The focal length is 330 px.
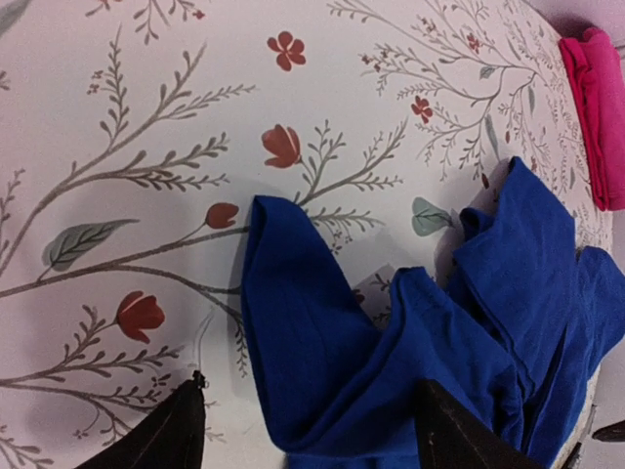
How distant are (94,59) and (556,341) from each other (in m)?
0.28

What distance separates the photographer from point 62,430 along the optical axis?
75 millimetres

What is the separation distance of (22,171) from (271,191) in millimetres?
83

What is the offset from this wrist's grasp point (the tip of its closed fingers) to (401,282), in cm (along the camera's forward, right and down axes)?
(2.3, 3.3, -3.3)

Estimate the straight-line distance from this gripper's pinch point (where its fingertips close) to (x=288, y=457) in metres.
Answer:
0.05

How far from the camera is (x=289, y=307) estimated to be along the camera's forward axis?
0.322 feet

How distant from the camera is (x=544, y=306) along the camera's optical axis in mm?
158

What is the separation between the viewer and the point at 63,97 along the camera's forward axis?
7.8cm

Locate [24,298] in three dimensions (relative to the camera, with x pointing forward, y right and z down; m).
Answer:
(0.073, -0.085, 0.020)

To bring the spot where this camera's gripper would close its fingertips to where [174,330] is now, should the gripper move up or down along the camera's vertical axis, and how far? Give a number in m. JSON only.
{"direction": "up", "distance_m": 0.020}

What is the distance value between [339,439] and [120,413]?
7.1 centimetres

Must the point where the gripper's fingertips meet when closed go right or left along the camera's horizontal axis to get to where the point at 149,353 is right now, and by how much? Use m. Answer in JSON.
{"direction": "left", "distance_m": 0.051}

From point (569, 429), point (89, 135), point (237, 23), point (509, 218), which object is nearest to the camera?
point (89, 135)

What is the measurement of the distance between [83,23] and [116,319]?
97 mm

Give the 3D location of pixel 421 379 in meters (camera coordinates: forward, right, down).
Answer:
(0.094, 0.035, 0.047)

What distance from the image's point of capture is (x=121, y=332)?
0.289 feet

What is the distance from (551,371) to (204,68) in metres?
0.27

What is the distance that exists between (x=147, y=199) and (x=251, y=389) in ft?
0.24

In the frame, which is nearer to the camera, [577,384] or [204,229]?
[204,229]

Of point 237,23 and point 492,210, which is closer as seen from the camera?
point 237,23

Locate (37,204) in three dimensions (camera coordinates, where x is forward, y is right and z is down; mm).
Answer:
(76, -80, -7)

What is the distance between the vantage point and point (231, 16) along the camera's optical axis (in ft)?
0.34

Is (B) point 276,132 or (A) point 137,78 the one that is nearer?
(A) point 137,78

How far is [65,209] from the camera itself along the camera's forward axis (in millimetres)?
80

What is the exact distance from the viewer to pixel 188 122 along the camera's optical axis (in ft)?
0.32

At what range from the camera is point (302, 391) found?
0.09 metres

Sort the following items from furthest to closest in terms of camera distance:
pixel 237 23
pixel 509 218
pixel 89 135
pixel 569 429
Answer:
pixel 569 429 > pixel 509 218 > pixel 237 23 > pixel 89 135
